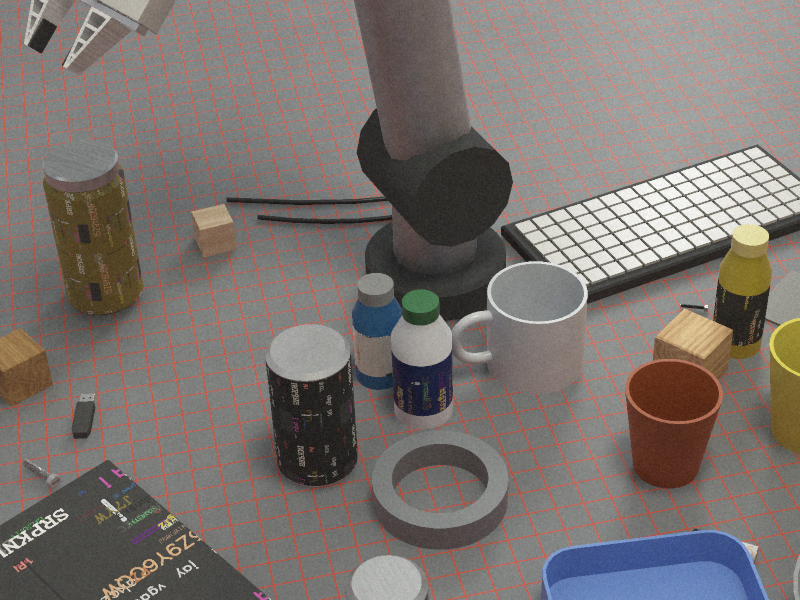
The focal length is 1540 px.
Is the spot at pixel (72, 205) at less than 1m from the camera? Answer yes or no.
no

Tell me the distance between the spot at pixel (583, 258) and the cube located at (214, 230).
0.35m

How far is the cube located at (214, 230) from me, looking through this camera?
1.47m

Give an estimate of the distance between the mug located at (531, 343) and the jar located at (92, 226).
0.40m

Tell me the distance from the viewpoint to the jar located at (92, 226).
1.35m

